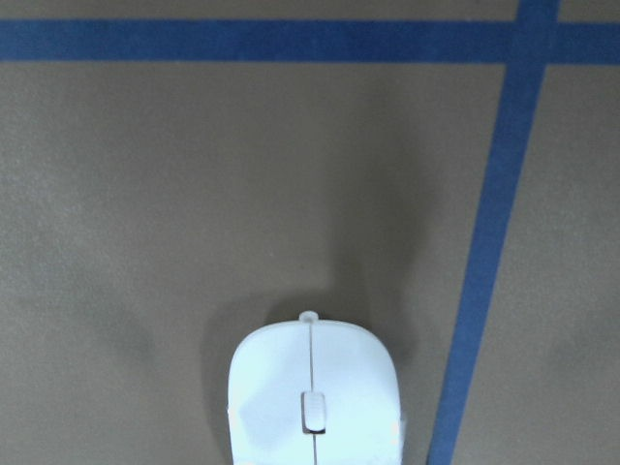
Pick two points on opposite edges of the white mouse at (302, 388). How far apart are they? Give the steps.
Real span: about 5.5 cm
Edge pixels: (229, 388), (397, 388)
Apparent span = 397 - 229 = 168 px
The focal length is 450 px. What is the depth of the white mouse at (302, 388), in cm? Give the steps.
Distance = focal length * real span / apparent span = 450 * 5.5 / 168 = 14.7 cm
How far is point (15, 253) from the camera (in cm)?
14.5
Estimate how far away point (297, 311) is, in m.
0.153
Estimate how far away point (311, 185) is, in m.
0.131
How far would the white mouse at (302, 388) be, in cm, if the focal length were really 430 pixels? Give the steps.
Distance = focal length * real span / apparent span = 430 * 5.5 / 168 = 14.1 cm
